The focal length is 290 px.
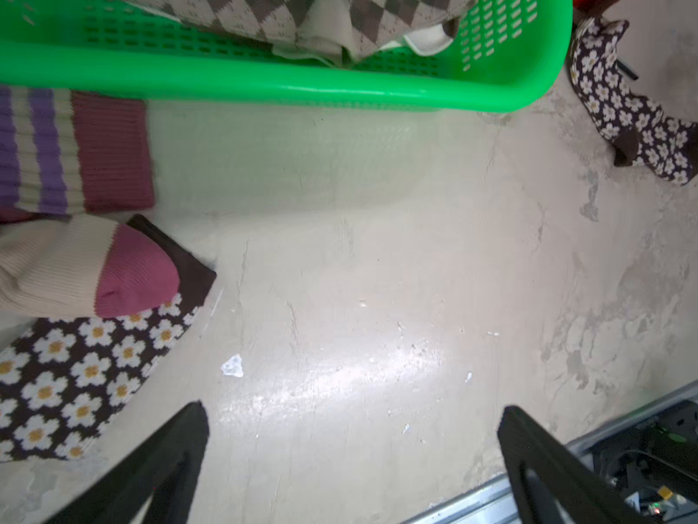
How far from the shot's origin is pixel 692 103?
378 mm

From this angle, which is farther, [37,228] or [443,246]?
[443,246]

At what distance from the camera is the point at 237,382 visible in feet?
0.772

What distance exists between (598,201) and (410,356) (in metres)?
0.289

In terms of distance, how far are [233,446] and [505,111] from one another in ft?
0.991

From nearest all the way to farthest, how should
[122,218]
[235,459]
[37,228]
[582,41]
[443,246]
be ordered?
[37,228], [122,218], [235,459], [443,246], [582,41]

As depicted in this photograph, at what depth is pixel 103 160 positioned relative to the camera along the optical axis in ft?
0.661

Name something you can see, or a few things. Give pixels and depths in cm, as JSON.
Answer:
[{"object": "cream sock", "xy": [47, 267], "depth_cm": 18.1}]

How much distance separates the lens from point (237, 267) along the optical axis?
23.2 centimetres

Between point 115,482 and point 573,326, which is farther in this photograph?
point 573,326

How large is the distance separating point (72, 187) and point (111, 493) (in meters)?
0.206

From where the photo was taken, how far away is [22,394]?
0.185 metres

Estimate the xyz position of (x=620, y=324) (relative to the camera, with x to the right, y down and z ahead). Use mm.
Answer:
(336, 72, 347)

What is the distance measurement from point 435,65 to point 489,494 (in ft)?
1.330

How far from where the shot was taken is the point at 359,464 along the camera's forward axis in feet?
0.867

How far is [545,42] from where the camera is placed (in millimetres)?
195

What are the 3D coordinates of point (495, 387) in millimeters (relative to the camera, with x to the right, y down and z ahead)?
(153, 122, 300)

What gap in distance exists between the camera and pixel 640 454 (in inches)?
13.79
